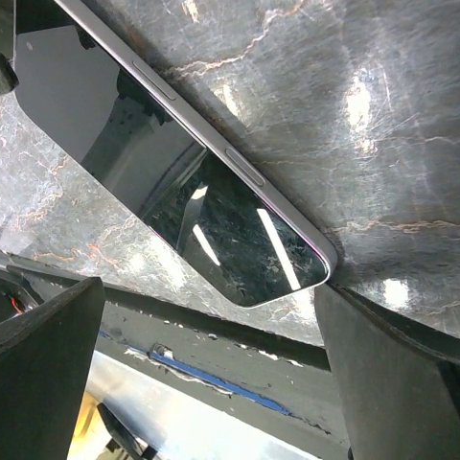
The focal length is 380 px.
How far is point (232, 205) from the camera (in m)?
0.14
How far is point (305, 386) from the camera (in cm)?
21.1
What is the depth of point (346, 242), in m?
0.13
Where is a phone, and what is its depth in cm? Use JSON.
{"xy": [87, 90], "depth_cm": 14.3}
